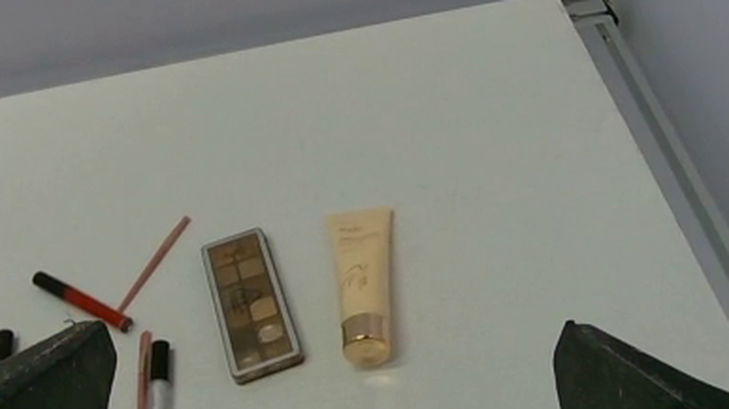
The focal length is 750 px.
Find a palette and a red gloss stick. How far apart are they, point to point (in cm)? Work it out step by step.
Palette: at (262, 343), depth: about 52.8 cm
Red gloss stick: at (44, 281), depth: about 59.7 cm
Gap across the image: about 18.7 cm
Depth gap = 59.7 - 52.8 = 6.9 cm
Distance = sqrt(gap across the image^2 + depth gap^2) = sqrt(18.7^2 + 6.9^2) = 19.9 cm
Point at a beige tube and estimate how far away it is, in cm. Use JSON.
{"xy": [358, 234], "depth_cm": 56.9}
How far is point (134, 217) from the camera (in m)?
0.639
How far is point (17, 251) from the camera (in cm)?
63.7
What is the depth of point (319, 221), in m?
0.603
